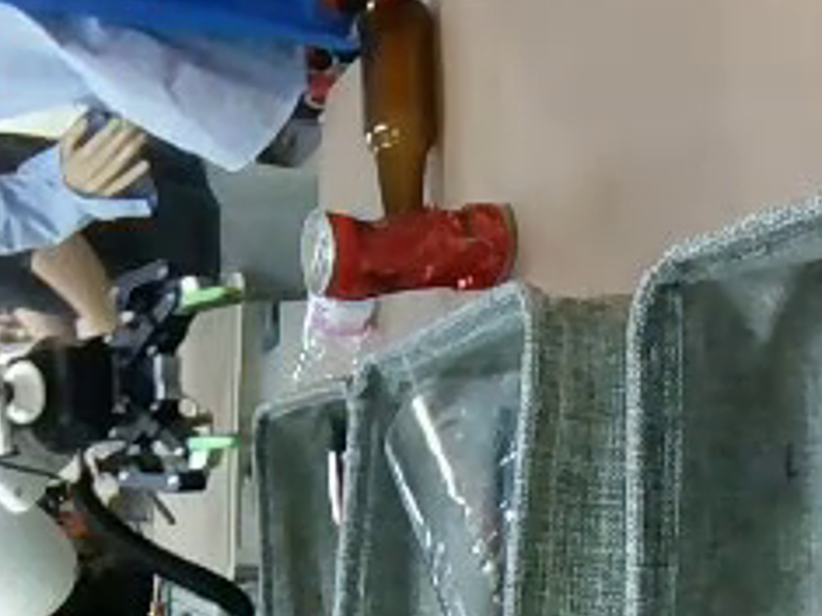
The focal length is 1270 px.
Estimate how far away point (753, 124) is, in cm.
51.5
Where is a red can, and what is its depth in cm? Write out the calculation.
Pixel: (445, 243)
Endpoints: (305, 257), (511, 247)
Size in the image = √((511 − 305)² + (257 − 247)²) = 206 px
Real size ≈ 12.5 cm
Depth = focal length × real size / size in the image = 1270 × 12.5 / 206 = 77.1 cm
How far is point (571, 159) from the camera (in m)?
0.687
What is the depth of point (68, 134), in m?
1.290
